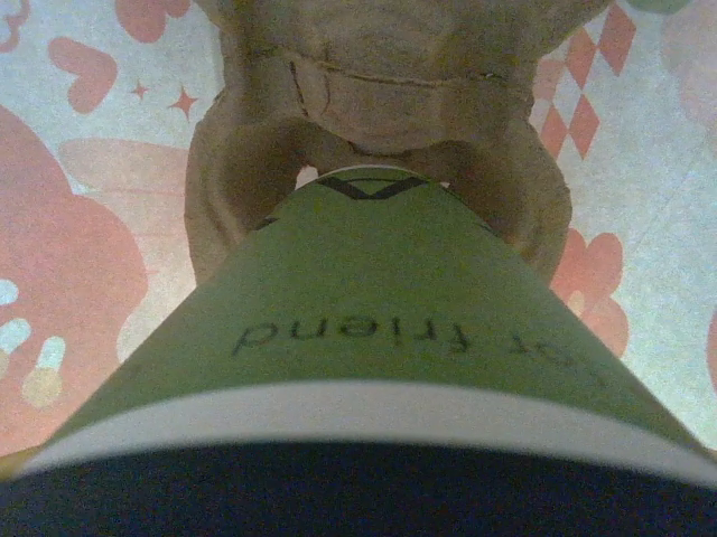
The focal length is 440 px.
If I'm looking through this camera, how far away is pixel (74,260)?
A. 7.7 inches
B. 12.0 inches
A. 7.7 inches
Which is the far one, pixel (158,299) or pixel (117,393)?
A. pixel (117,393)
B. pixel (158,299)
B. pixel (158,299)
What's the camera-distance offset of pixel (136,271) beyond pixel (290,445)?
A. 2.8 inches
B. 1.3 inches
C. 5.9 inches
C. 5.9 inches
Distance of pixel (71,282) from the lens?
A. 3.7 inches
B. 17.5 inches
C. 38.2 inches
D. 8.0 inches
D. 8.0 inches
Depth to pixel (688,99), please.
A. 3.4 inches
B. 5.5 inches
B. 5.5 inches
how far away is pixel (688,99) from pixel (74,260)
A. 6.3 inches
B. 9.7 inches
B. 9.7 inches
Let me check the distance from pixel (158,299) to pixel (71,282).
A. 1.6 inches
B. 4.7 inches
C. 2.8 inches
D. 0.9 inches
A. 1.6 inches
